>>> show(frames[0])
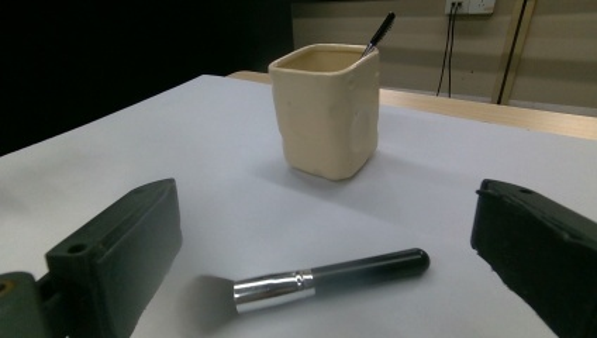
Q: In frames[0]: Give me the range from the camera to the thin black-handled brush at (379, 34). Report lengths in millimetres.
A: Around 263 mm.
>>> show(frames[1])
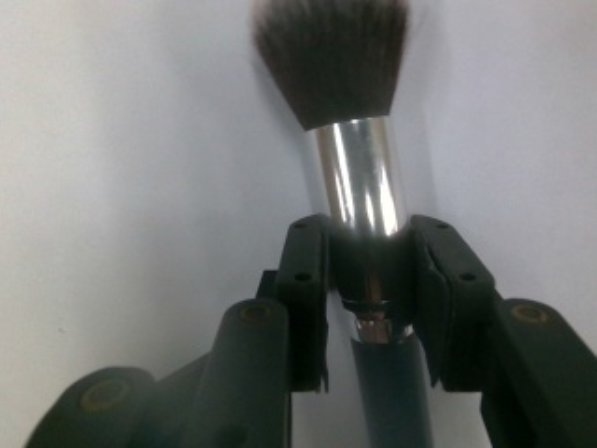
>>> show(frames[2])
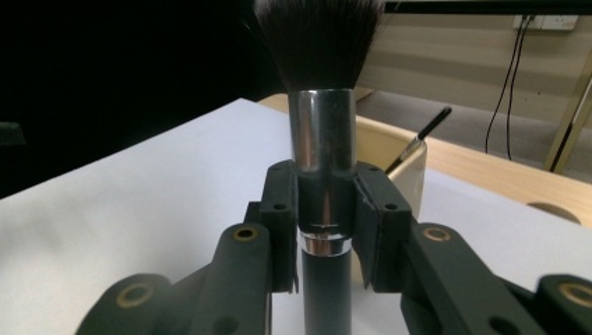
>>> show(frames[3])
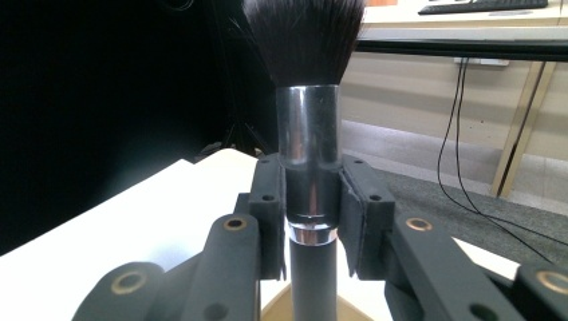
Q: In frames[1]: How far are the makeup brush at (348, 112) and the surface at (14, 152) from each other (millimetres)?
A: Around 92 mm.
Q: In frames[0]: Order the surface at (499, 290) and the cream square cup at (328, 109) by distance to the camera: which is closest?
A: The surface at (499, 290).
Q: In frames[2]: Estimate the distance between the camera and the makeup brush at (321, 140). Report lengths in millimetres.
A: Around 75 mm.
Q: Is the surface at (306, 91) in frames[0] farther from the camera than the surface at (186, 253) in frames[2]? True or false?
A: False.
